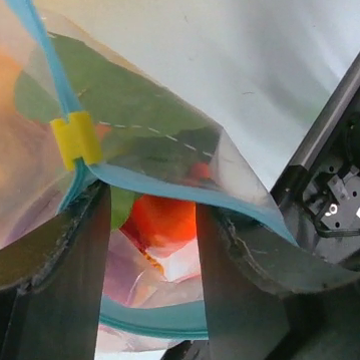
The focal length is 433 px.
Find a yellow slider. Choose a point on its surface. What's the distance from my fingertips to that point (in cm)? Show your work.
Where the fingertips would meet: at (149, 187), depth ≈ 14.9 cm
Yellow slider: at (74, 142), depth ≈ 12.0 cm
Ahead = object depth - fingertip depth = 12.0 - 14.9 = -2.9 cm
Right of the fingertips ≈ -2.1 cm
Down from the fingertips ≈ -1.6 cm
Total distance = √(ahead² + right² + down²) = √((-2.9)² + (-2.1)² + (-1.6)²) = 3.9 cm
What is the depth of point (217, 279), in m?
0.097
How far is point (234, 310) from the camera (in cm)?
7.8
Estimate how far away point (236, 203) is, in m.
0.112
